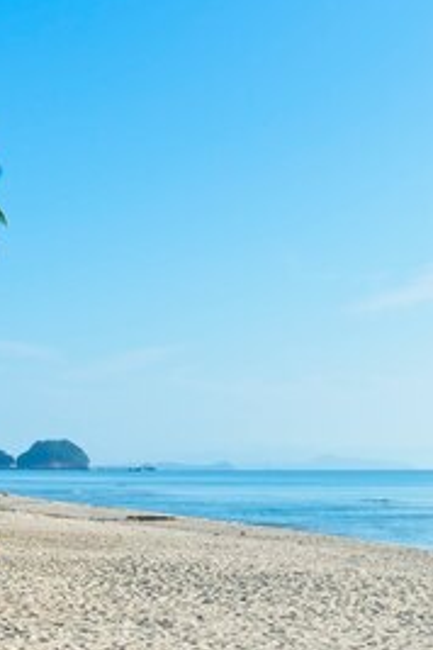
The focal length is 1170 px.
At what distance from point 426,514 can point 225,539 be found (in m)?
46.2

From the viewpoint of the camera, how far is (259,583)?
71.6ft

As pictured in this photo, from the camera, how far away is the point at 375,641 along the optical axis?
49.2 feet

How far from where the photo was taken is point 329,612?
17.9 meters

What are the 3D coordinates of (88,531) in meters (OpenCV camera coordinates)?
(-3.67, 5.91, 35.46)

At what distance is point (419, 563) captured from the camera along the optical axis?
30.2m

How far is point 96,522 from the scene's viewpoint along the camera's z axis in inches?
1785

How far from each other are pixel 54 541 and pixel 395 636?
15.4 m

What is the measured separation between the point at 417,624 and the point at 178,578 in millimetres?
6140

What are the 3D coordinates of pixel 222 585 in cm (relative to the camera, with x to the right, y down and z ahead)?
(13, 441, 2097)

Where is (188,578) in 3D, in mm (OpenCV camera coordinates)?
(-478, 4494, 21999)

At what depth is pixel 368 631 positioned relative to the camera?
15.9 m

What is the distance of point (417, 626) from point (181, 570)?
7.77 meters

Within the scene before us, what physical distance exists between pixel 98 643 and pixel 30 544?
49.5 feet

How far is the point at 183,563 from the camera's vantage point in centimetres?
2553

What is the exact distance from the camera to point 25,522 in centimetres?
3898

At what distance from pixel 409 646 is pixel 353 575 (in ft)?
32.8

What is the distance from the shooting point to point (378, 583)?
2312 centimetres
